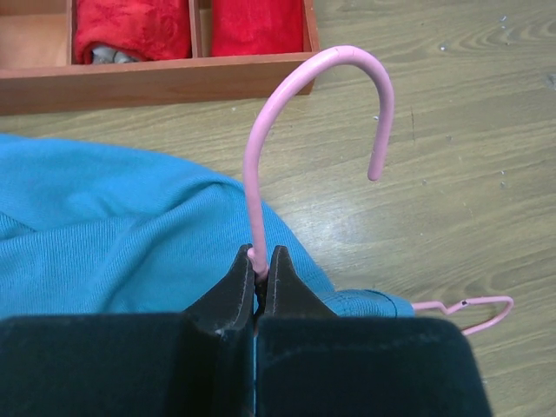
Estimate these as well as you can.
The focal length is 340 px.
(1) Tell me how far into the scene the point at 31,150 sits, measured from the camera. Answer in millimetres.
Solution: 233 mm
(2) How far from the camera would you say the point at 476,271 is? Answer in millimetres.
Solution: 275 mm
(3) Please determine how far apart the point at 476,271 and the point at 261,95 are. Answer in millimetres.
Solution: 228 mm
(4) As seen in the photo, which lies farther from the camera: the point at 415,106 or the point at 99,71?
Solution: the point at 415,106
